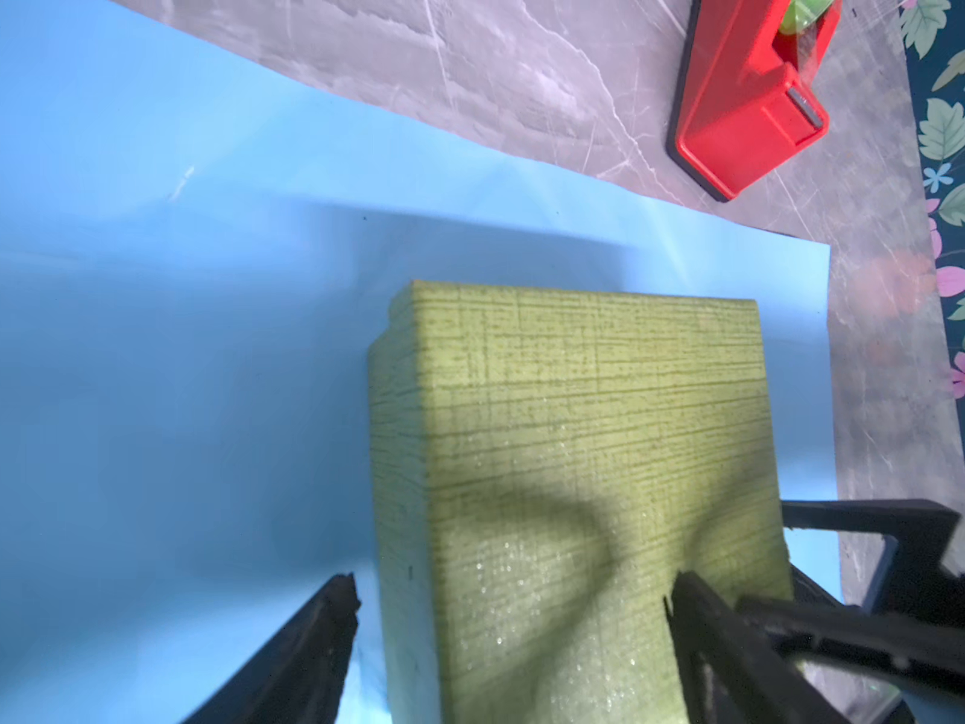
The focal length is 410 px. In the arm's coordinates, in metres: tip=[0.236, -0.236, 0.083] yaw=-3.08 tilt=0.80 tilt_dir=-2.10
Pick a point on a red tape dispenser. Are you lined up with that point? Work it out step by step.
Red tape dispenser: at (748, 116)
Spot straight below the gripper: (515, 598)
Error right in the image ≈ 0.157 m
Error up in the image ≈ 0.196 m
Image right, in the arm's axes = (cos(yaw), sin(yaw)) = (cos(-3.08), sin(-3.08)) = (-0.998, -0.062)
Image up, in the arm's axes = (-sin(yaw), cos(yaw)) = (0.062, -0.998)
Move = error right × image right + error up × image up = 0.157 × (-0.998, -0.062) + 0.196 × (0.062, -0.998) = (-0.145, -0.205) m
Target = tip + move = (0.236, -0.236) + (-0.145, -0.205) = (0.091, -0.441) m
Length of the move = √((-0.145)² + (-0.205)²) = 0.251 m
Lined up (within 0.02 m)? 0.251 ≥ 0.02, so no
